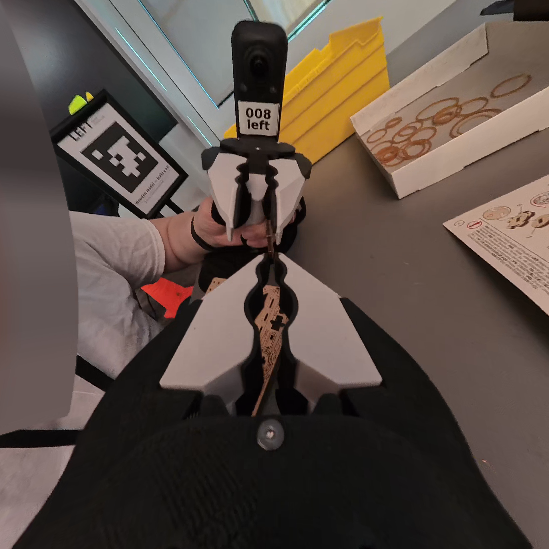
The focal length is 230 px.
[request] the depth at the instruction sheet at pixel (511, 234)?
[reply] Estimated at 6.1 in.
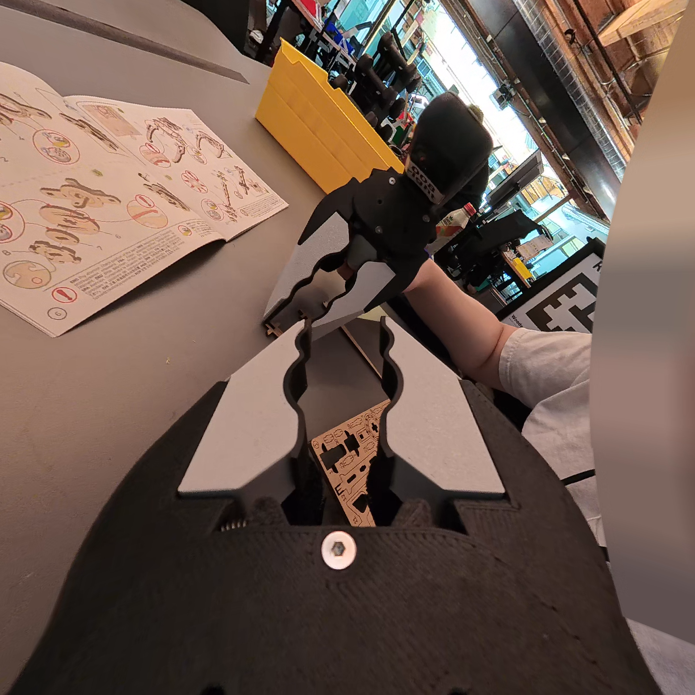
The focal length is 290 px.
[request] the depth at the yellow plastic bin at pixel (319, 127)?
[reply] Estimated at 17.4 in.
